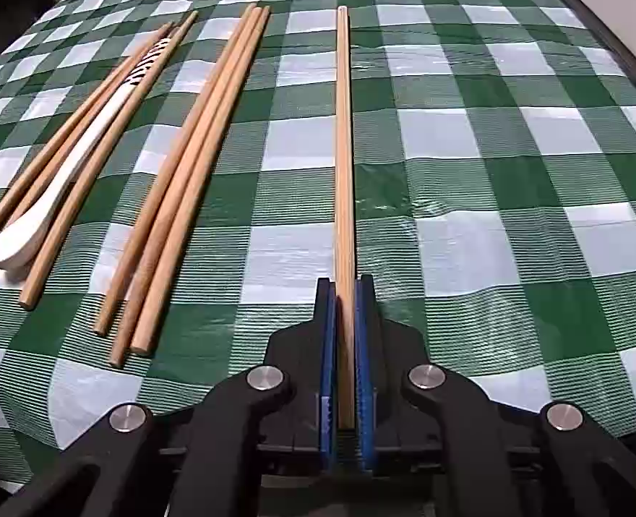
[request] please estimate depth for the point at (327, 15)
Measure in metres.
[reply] 0.250 m
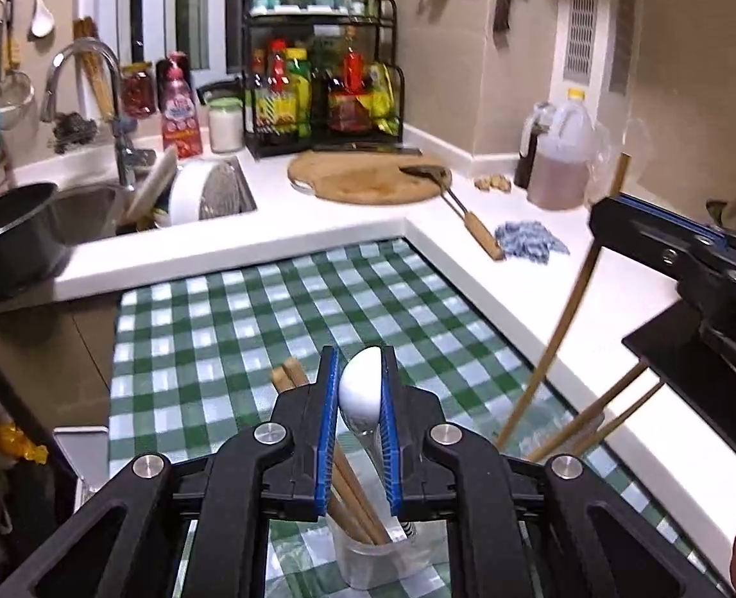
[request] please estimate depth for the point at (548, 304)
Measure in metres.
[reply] 0.475 m
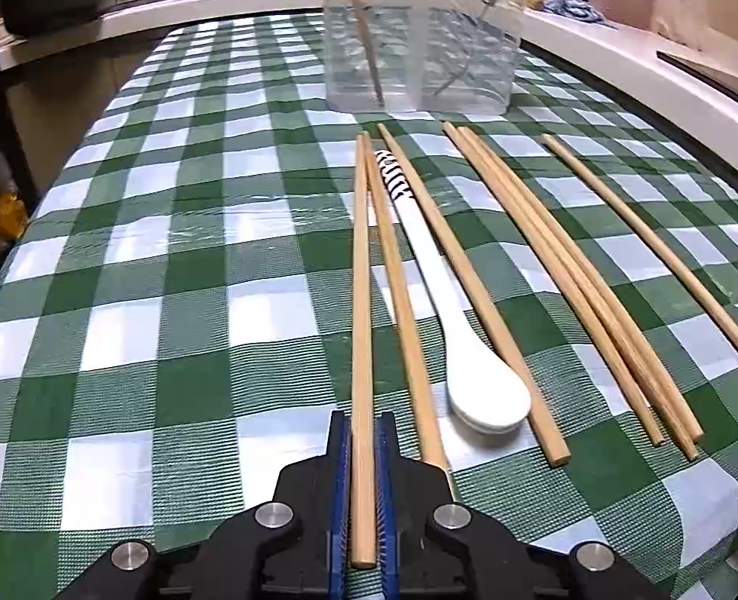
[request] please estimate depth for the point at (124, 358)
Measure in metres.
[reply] 0.146 m
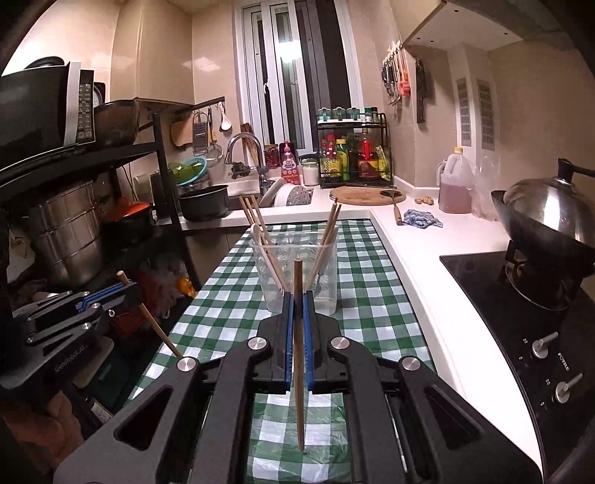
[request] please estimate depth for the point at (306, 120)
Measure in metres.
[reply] 1.296 m
